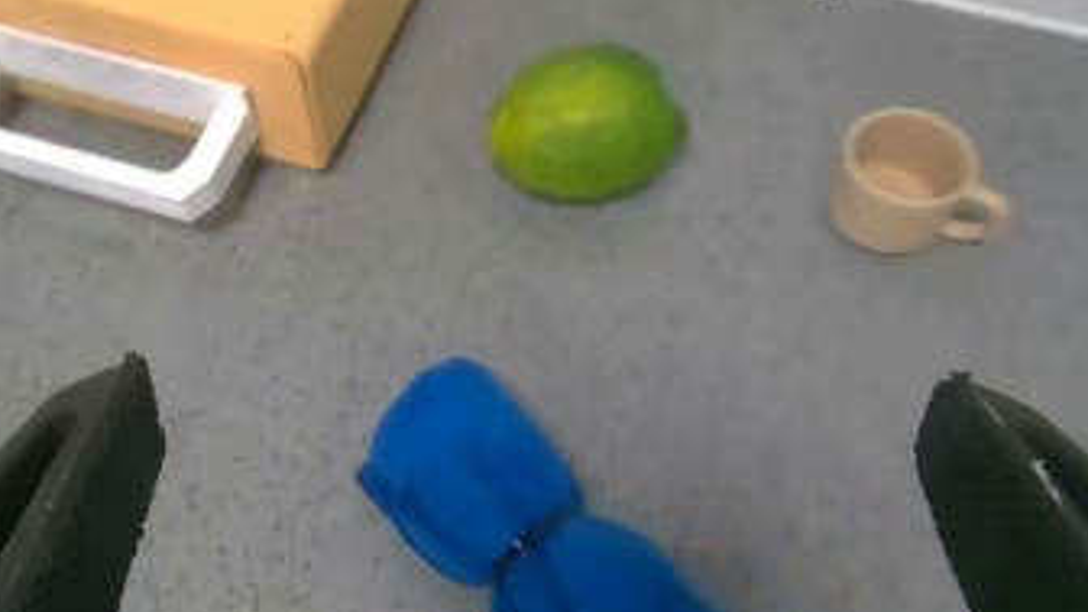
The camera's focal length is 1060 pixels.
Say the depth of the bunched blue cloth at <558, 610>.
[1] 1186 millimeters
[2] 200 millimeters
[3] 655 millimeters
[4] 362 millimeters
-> [4] 362 millimeters
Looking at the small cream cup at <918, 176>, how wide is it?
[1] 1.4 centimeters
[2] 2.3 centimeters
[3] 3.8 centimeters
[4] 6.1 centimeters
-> [4] 6.1 centimeters
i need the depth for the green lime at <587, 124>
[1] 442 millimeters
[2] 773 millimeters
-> [1] 442 millimeters
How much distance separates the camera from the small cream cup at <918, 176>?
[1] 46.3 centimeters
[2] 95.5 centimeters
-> [1] 46.3 centimeters
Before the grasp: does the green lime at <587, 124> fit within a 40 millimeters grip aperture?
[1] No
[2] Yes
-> [1] No
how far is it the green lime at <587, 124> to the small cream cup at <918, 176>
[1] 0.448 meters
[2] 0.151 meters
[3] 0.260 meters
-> [2] 0.151 meters
